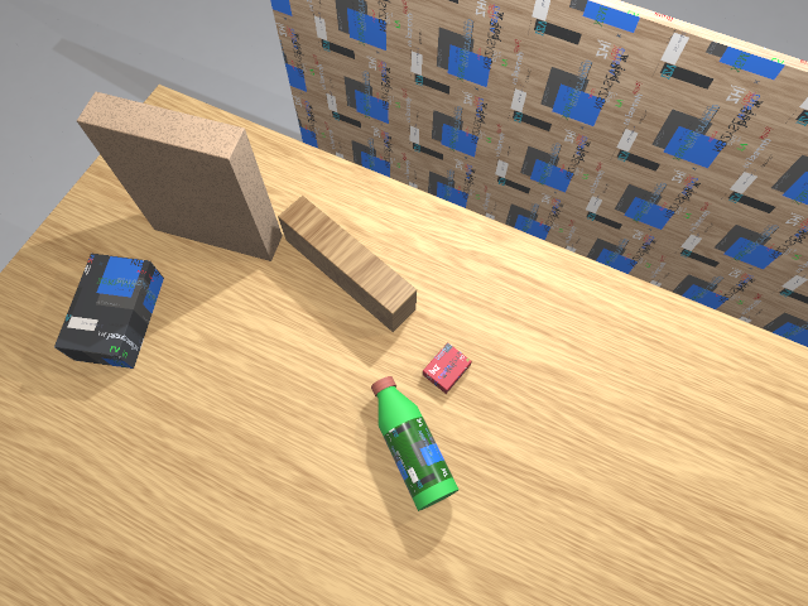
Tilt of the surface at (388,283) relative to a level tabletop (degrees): 0°
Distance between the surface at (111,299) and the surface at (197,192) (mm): 186 mm
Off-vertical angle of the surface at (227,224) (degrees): 0°
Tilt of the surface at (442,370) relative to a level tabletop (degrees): 0°
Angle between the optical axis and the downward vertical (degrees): 24°
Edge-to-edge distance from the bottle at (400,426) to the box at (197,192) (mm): 242 mm
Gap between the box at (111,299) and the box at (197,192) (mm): 67 mm
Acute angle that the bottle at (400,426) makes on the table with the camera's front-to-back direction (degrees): 26°
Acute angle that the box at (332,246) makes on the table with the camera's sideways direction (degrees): 42°
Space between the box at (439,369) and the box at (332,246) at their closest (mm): 67 mm
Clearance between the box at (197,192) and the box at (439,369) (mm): 271 mm
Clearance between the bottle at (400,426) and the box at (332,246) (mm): 71 mm
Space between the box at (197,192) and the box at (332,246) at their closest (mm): 8 mm
